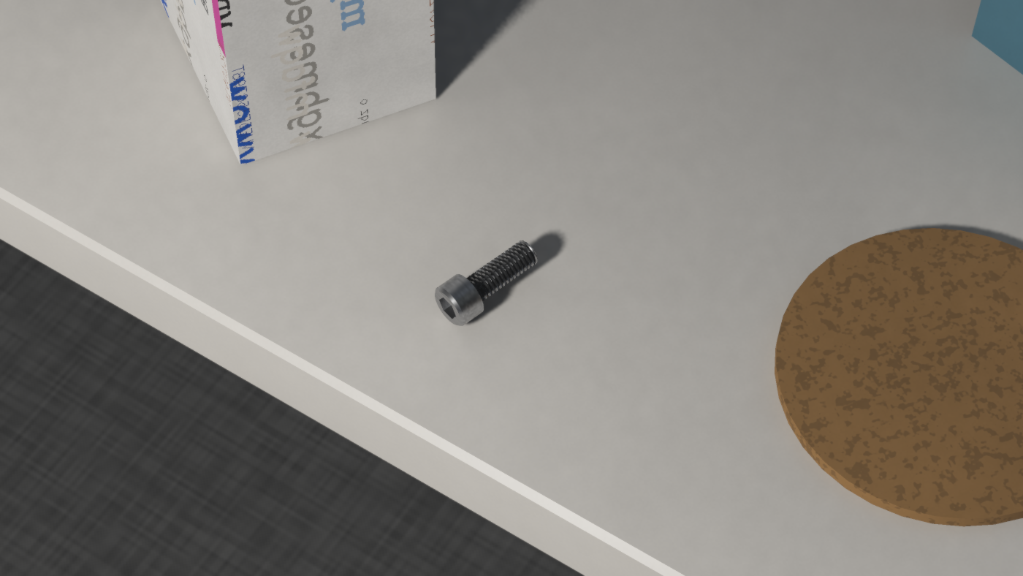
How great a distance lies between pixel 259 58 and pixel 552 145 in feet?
0.30

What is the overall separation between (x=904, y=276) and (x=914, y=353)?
2.5cm

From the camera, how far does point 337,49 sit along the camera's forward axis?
24.72 inches

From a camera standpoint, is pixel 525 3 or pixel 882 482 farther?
pixel 525 3

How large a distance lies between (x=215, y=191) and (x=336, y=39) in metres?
0.06

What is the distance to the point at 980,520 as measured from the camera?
585 millimetres

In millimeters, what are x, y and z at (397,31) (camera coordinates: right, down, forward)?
(-31, -71, 633)

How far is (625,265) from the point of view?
632 millimetres

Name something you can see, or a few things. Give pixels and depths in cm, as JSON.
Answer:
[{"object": "bolt", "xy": [482, 283], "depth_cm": 61.6}]

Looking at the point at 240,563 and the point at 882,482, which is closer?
the point at 882,482

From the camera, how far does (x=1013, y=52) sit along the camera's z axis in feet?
2.20

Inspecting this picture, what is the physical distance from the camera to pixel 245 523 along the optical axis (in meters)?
1.59

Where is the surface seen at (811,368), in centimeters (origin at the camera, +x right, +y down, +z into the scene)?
(7.9, 2.1, 60.9)

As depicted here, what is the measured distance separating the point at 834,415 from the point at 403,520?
3.315 feet

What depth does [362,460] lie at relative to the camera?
5.306 feet

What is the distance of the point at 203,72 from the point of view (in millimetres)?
655

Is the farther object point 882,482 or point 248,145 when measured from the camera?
point 248,145

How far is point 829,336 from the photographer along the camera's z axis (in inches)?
24.20
